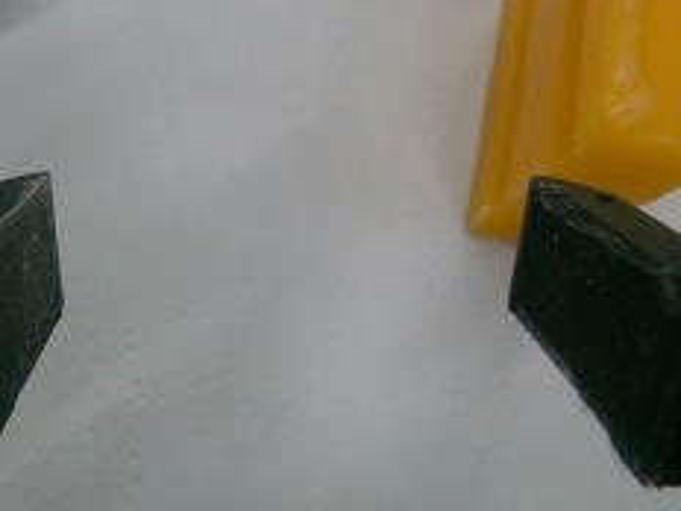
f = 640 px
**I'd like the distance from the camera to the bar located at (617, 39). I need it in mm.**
158

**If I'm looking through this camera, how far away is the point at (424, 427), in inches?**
7.1

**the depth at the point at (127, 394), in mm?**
161

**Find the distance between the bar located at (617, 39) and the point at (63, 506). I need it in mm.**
172

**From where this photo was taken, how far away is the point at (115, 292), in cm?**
16.9

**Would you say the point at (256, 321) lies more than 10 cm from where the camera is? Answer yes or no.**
yes

